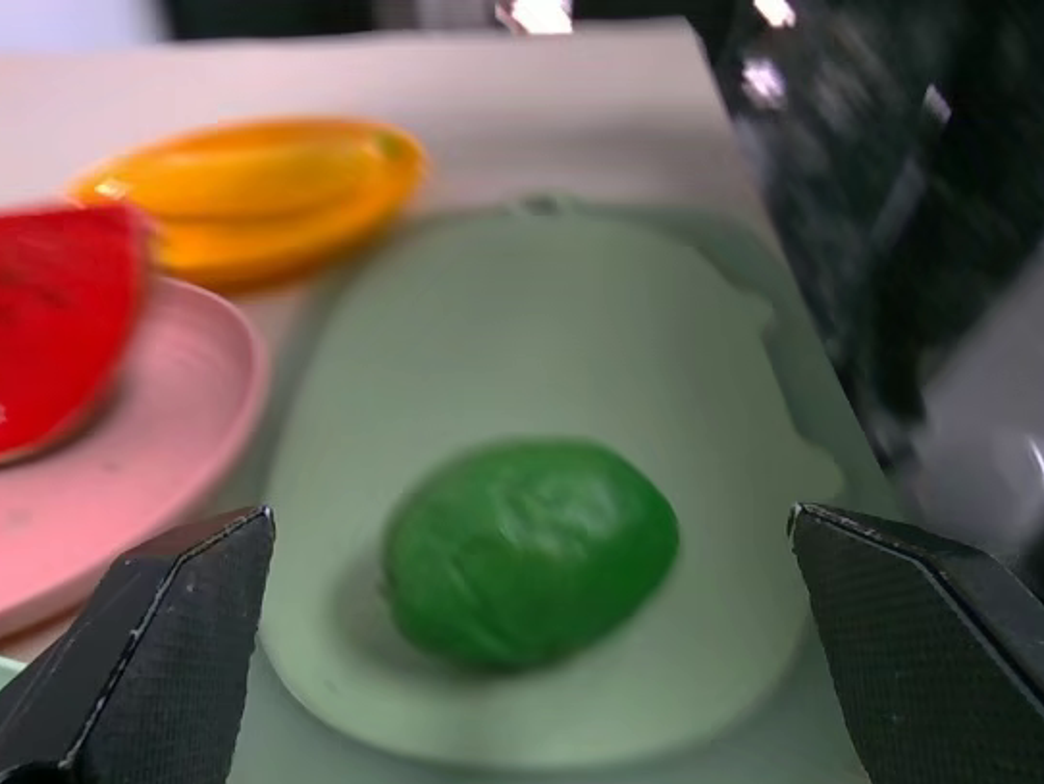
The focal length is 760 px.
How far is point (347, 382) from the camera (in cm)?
28.0
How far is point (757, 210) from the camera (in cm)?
37.5
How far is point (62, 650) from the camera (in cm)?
6.4
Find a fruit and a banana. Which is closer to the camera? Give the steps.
Fruit: at (530, 549), depth ≈ 16.2 cm
Banana: at (253, 176), depth ≈ 41.8 cm
Compare the depths: 16.2 < 41.8
Answer: fruit
